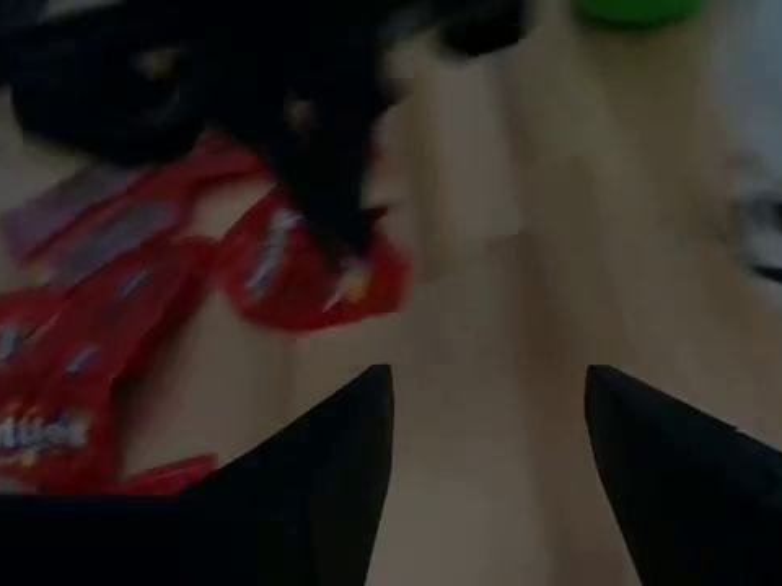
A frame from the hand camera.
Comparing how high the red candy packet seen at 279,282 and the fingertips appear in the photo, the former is higher.
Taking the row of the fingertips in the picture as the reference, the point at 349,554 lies below it.
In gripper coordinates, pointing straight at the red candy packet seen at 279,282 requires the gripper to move down.
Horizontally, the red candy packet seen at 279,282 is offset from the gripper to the left.
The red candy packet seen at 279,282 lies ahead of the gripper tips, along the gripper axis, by 0.185 meters.
